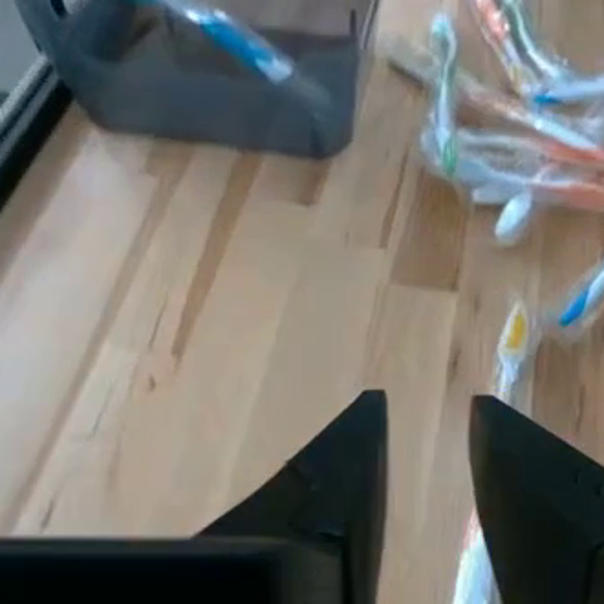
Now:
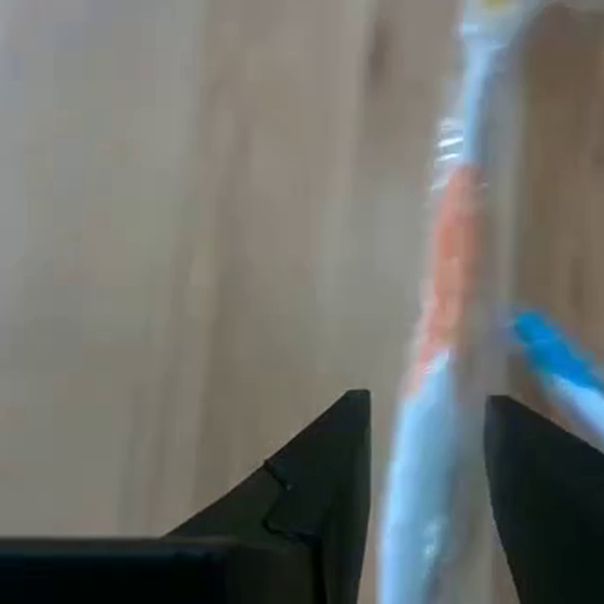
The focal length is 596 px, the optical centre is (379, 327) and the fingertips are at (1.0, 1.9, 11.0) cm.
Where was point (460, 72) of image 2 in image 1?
[499, 374]
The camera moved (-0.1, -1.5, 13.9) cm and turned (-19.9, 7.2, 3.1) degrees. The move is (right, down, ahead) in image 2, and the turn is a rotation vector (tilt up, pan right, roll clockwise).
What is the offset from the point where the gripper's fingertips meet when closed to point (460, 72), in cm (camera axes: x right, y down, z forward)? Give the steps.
Same point in image 1: (499, 374)
Lens distortion: small
Without the rotation = (499, 374) rotated by (19.9, -7.2, -3.1) degrees = (421, 159)
Parallax in y = 159 - 72 = 87 px
Pixels from centre = 159 - 327 = -168 px
Depth = (focal length * move down - pixels from centre * move ahead) / parallax = (596 * (-1.5) - (-168) * 13.9) / 87 = (-894 - (-2335.2)) / 87 = 1441.2 / 87 = 16.6 cm
Right of the camera = (x - centre x) * depth / focal length = (460 - 379) * 16.6 / 596 = 2.3 cm
Down from the camera = (y - centre y) * depth / focal length = (72 - 327) * 16.6 / 596 = -7.1 cm
From the fingertips = (right, down, depth) - fingertips = (2.3, -7.1, 16.6) - (1.0, 1.9, 11.0) = (1.3, -9.0, 5.6) cm
Between the fingers? no
